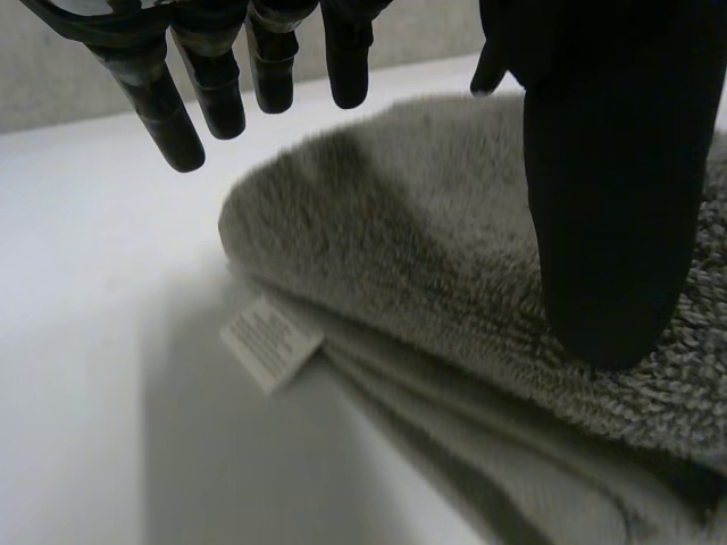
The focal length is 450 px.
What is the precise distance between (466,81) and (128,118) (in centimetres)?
50.8

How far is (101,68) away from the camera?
0.602m

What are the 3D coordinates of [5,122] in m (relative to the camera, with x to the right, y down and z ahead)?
(-0.475, -0.204, 0.585)

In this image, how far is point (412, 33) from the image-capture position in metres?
0.758

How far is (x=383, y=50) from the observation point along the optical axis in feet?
2.461

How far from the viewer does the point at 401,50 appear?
763 millimetres

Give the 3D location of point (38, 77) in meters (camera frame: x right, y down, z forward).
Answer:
(-0.428, -0.260, 0.579)

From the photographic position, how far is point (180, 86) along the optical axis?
65.1 centimetres

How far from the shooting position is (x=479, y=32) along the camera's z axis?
2.647 feet

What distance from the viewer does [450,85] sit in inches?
27.48

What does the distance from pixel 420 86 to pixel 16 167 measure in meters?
0.552

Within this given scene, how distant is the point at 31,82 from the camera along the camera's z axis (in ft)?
1.897

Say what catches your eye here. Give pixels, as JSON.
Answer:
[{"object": "little white label", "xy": [270, 344]}]
